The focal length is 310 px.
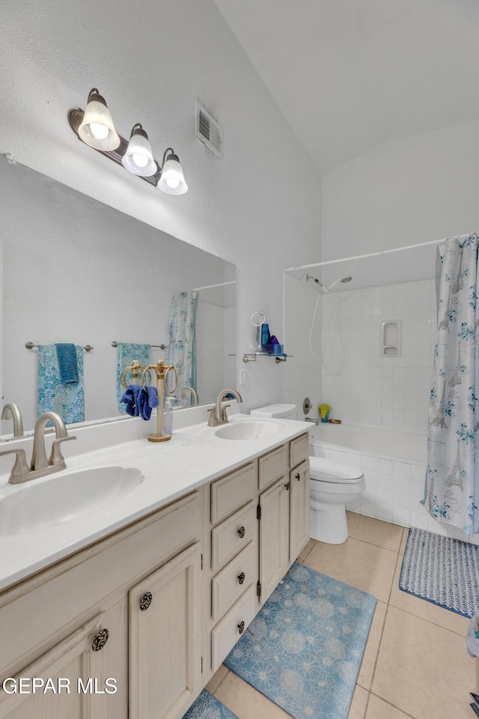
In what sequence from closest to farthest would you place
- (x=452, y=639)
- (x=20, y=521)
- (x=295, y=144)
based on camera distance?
(x=20, y=521) → (x=452, y=639) → (x=295, y=144)

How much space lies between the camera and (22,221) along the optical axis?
0.99 metres

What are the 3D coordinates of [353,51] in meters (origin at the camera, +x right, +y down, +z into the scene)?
(0.75, -2.02, 2.01)

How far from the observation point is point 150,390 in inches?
48.9

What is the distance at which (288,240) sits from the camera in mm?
2617

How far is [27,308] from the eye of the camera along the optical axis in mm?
994

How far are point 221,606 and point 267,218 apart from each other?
2313mm

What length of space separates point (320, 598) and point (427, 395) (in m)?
1.99

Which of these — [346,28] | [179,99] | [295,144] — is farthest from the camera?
[295,144]

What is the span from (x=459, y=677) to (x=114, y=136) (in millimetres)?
2354

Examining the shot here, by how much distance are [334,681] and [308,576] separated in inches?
20.4

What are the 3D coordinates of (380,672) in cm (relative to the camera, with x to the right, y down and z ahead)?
(52, 116, 113)

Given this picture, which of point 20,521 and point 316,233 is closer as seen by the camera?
point 20,521

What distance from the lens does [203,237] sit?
1.72 metres

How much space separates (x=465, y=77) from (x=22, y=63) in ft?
9.30

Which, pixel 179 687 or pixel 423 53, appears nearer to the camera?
pixel 179 687

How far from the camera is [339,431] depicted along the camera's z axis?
303 centimetres

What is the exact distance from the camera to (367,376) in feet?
10.0

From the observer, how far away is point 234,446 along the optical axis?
1209 mm

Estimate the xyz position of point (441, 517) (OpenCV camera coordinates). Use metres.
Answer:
(1.26, 0.99, 1.90)

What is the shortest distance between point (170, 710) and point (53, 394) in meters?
0.98

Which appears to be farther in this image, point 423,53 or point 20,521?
point 423,53

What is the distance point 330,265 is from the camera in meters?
3.26
